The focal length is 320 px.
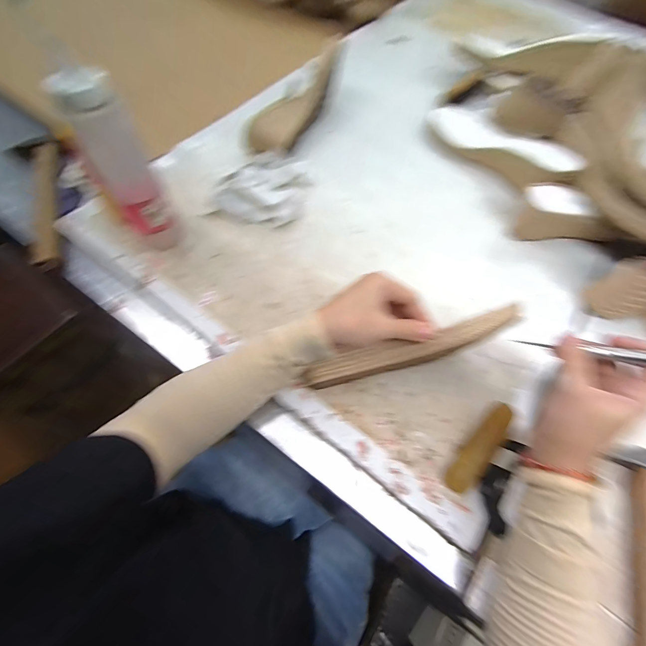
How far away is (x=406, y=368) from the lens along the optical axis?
38.5 centimetres

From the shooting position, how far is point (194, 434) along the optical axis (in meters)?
0.293

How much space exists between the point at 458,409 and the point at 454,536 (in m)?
0.122

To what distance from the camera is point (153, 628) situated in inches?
7.79

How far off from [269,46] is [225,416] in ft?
3.330

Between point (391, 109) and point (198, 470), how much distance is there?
69.9 centimetres

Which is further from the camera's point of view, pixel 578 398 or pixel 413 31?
pixel 413 31

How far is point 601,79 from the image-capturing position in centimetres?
46.6

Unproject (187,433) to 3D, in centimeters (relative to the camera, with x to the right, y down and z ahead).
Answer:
(-12.1, 9.9, 28.9)

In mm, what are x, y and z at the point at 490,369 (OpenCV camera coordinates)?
(201, 56, 388)

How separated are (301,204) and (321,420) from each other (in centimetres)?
30.7

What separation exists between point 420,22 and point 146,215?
2.642 feet

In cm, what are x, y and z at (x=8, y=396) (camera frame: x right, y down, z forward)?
(-64.8, 15.1, 66.6)

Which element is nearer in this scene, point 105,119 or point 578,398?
point 578,398

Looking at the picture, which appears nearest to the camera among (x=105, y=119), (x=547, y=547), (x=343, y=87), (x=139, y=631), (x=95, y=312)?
(x=139, y=631)

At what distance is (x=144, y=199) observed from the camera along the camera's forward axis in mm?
370

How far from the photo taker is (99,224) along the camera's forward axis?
1.508ft

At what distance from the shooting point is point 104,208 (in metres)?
0.471

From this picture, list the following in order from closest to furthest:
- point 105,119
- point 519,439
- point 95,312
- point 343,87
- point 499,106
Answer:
1. point 105,119
2. point 519,439
3. point 499,106
4. point 343,87
5. point 95,312

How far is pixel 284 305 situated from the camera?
1.353ft

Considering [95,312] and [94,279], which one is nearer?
[94,279]

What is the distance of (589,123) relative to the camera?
45.6 centimetres

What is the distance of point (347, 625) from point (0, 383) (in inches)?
29.67
